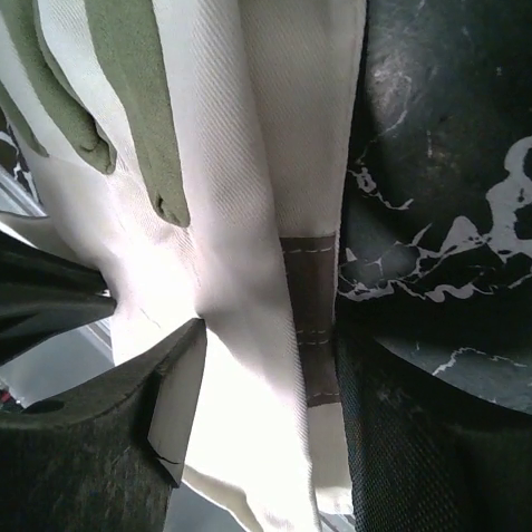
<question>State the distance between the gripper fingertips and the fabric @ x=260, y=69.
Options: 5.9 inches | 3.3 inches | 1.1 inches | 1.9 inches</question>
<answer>3.3 inches</answer>
